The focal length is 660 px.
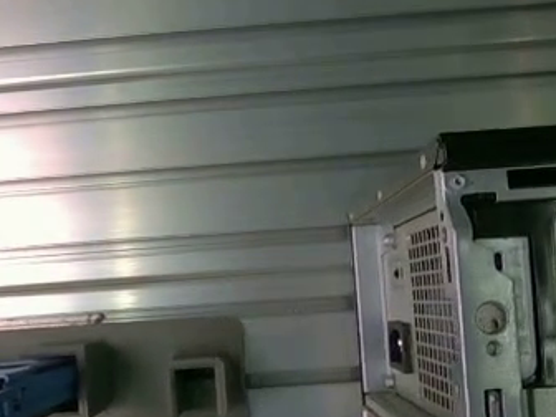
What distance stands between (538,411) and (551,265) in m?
0.05

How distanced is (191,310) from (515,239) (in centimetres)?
20.6

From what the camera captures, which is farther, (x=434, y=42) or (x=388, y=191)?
(x=434, y=42)

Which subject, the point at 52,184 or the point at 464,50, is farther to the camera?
the point at 464,50

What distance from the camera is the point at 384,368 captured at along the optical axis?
0.35 meters

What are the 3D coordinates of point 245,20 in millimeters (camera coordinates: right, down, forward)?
(-20, -108, 388)

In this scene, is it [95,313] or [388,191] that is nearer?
[388,191]

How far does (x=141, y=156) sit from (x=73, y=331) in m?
0.11

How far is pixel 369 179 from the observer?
0.38m

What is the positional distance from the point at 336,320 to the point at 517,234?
175mm

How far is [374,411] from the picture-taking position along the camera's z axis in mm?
329

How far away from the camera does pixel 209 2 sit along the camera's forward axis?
15.30 inches

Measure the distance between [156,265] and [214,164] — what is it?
0.217 ft

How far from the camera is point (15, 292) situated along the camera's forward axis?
14.16 inches

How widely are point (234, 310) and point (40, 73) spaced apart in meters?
0.18

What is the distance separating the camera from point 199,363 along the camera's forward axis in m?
0.32

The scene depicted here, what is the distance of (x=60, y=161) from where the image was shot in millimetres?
371

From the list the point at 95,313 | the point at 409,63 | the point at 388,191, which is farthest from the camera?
the point at 409,63

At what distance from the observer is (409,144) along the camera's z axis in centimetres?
38.4

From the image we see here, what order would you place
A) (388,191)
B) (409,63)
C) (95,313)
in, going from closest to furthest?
1. (388,191)
2. (95,313)
3. (409,63)

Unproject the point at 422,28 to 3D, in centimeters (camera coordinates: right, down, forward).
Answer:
(8.2, -10.2, 39.4)

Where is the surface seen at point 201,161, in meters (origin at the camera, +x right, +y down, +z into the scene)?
(-0.044, -0.027, 0.376)

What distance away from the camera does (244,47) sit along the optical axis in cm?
38.6
